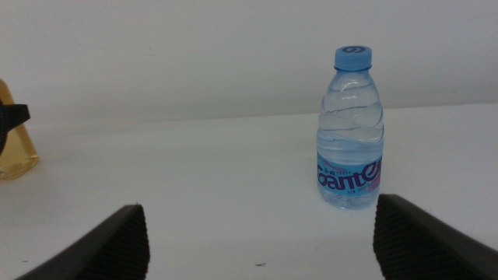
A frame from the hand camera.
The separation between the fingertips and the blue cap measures 23.3 centimetres.
